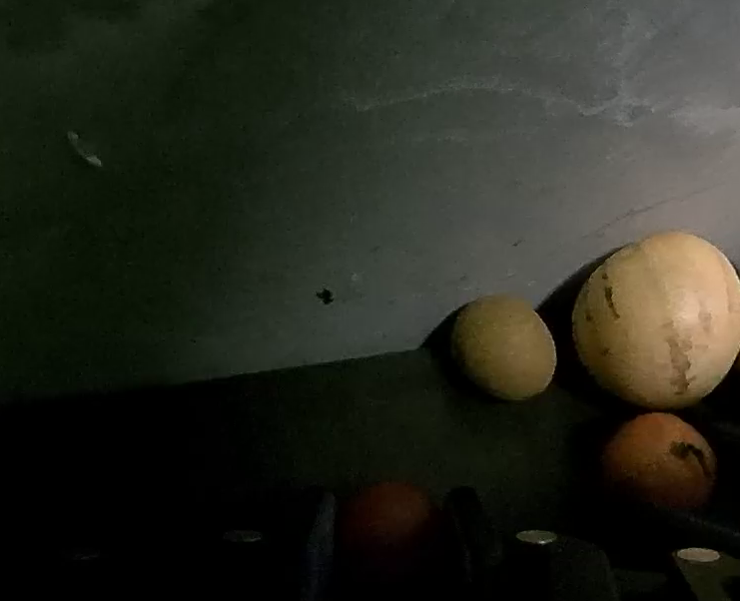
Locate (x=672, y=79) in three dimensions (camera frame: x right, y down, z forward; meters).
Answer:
(0.077, -0.057, 0.173)

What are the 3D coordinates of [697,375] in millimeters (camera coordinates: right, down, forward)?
(95, 22, 201)

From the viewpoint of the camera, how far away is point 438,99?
0.165m

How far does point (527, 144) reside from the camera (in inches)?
7.18

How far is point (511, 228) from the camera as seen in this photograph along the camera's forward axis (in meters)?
0.206

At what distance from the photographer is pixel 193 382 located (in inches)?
8.75

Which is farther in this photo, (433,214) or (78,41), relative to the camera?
(433,214)

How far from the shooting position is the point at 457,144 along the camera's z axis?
177 millimetres

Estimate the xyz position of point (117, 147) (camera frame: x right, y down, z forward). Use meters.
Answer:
(-0.054, -0.033, 0.151)

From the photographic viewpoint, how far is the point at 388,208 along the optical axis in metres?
0.190

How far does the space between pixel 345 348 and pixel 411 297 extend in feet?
0.091

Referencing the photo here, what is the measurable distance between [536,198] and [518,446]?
2.91 inches

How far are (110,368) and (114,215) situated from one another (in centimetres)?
6.0

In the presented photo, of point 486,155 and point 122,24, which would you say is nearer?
point 122,24

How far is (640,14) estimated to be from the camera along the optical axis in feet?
0.509

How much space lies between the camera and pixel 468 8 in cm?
14.7

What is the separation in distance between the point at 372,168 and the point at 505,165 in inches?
1.38

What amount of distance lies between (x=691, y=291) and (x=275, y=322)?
0.121 metres

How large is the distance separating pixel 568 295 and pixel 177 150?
5.37 inches

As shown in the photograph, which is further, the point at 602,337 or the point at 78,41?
the point at 602,337

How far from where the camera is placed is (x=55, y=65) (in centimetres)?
13.1
